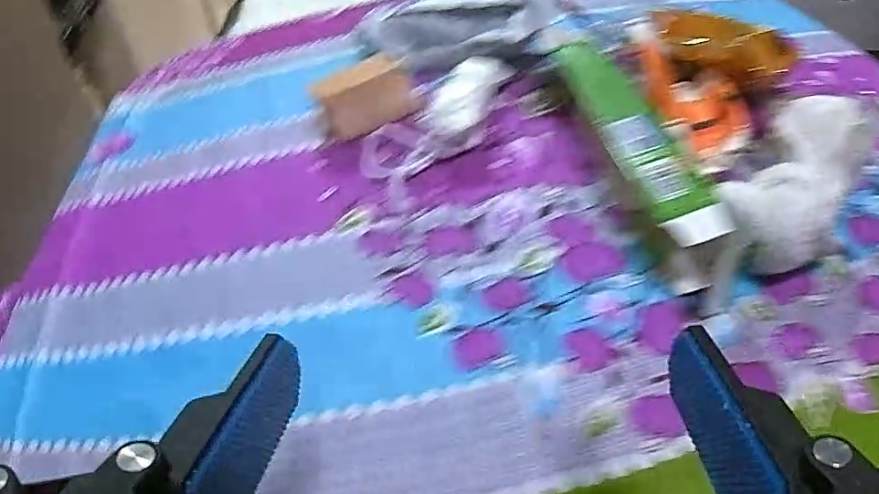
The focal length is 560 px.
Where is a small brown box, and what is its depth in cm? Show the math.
Location: (366, 96)
Edge pixels: (325, 115), (408, 77)
Span in the image = √((408 - 325)² + (115 - 77)²) = 91 px
Real span ≈ 5.0 cm
Distance = focal length × real span / span in the image = 560 × 5.0 / 91 = 30.8 cm
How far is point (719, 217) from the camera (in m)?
0.186
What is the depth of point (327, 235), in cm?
25.0
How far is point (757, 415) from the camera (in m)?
0.082
